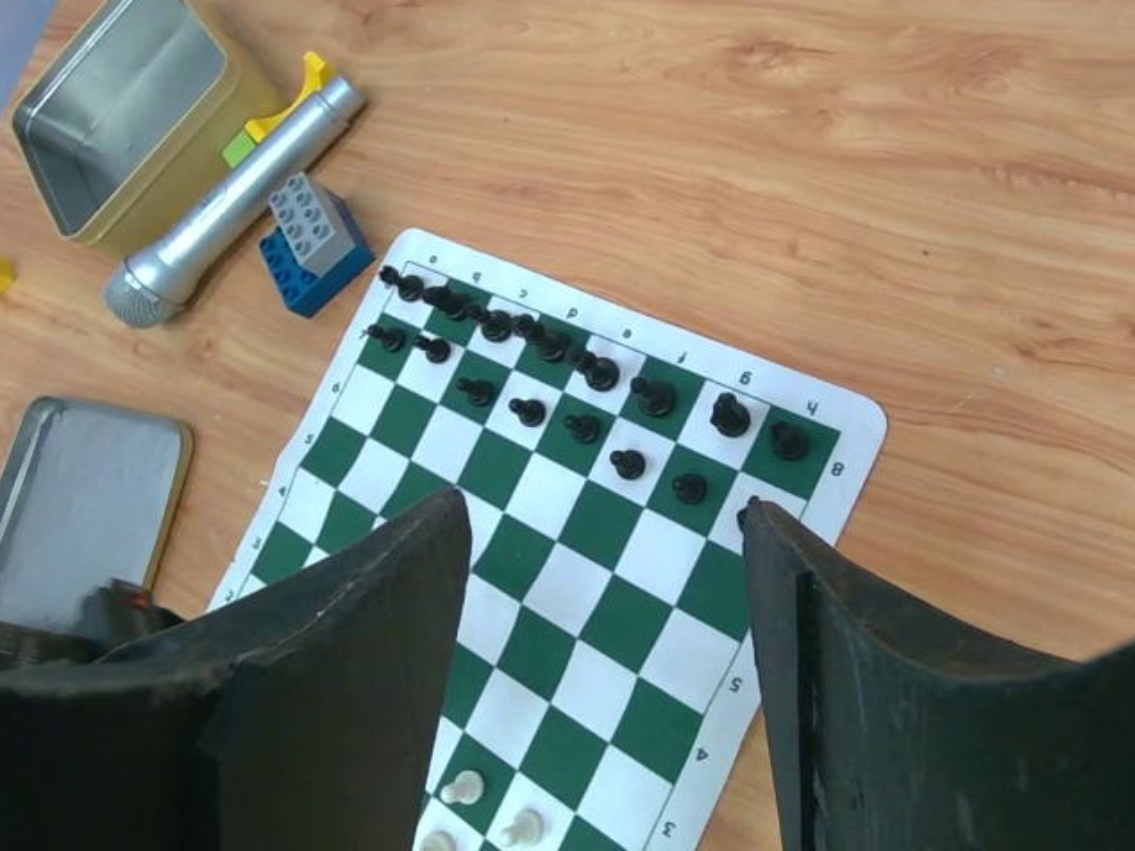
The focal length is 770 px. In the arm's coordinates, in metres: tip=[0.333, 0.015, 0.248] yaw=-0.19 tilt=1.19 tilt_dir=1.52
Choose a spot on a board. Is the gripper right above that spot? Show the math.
Board: at (601, 682)
Spot straight below the gripper: (790, 590)
Gap right in the picture ≈ -0.096 m
Gap up in the picture ≈ -0.043 m
Picture right, in the arm's axes = (cos(yaw), sin(yaw)) = (cos(-0.19), sin(-0.19)) = (0.982, -0.189)
Picture up, in the arm's axes = (-sin(yaw), cos(yaw)) = (0.189, 0.982)
Move = gap right × picture right + gap up × picture up = -0.096 × (0.982, -0.189) + (-0.043) × (0.189, 0.982) = (-0.102, -0.024) m
New position = tip + move = (0.333, 0.015) + (-0.102, -0.024) = (0.231, -0.009) m
Distance to move = √((-0.102)² + (-0.024)²) = 0.105 m
Lined up (within 0.02 m)? 0.105 ≥ 0.02, so no
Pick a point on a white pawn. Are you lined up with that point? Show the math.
White pawn: at (465, 789)
Spot straight below the gripper: (790, 590)
Gap right in the picture ≈ -0.168 m
Gap up in the picture ≈ -0.095 m
Picture right, in the arm's axes = (cos(yaw), sin(yaw)) = (cos(-0.19), sin(-0.19)) = (0.982, -0.189)
Picture up, in the arm's axes = (-sin(yaw), cos(yaw)) = (0.189, 0.982)
Move = gap right × picture right + gap up × picture up = -0.168 × (0.982, -0.189) + (-0.095) × (0.189, 0.982) = (-0.183, -0.062) m
New position = tip + move = (0.333, 0.015) + (-0.183, -0.062) = (0.150, -0.047) m
Distance to move = √((-0.183)² + (-0.062)²) = 0.193 m
Lined up (within 0.02 m)? 0.193 ≥ 0.02, so no
